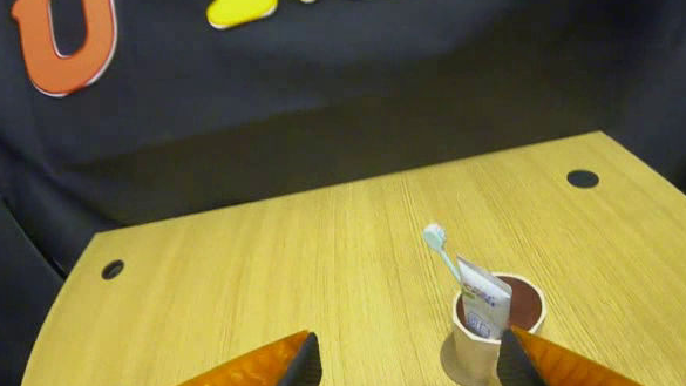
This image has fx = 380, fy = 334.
| closer to camera (the surface at 289,187 vs the tabletop at 325,252) | The tabletop at 325,252. |
| the surface at 503,245 z distance from camera | 0.372 m. |
| range the tabletop at 325,252 to the surface at 289,187 | 0.123 m. |
